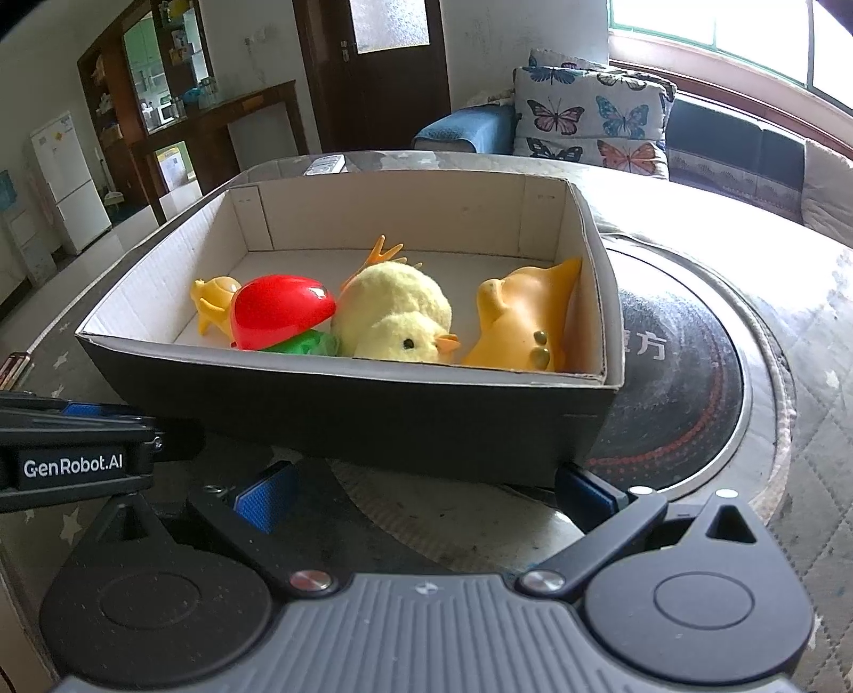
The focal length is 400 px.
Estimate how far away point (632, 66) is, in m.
1.375
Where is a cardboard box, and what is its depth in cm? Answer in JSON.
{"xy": [347, 404], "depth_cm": 12.0}
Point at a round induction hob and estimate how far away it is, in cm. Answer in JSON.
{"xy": [687, 384], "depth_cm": 18.3}
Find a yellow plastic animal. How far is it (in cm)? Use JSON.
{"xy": [211, 300], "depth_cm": 21.8}
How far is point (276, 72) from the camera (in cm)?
176.7
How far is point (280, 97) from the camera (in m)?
1.796
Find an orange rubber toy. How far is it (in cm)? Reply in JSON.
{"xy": [525, 319], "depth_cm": 15.4}
